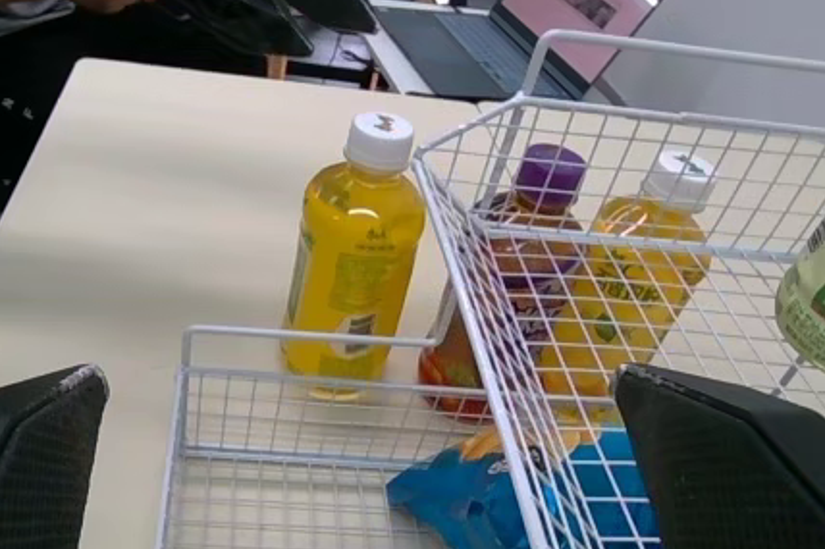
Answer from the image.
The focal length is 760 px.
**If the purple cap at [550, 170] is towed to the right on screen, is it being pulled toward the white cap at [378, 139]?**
no

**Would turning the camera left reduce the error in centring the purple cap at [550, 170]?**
no

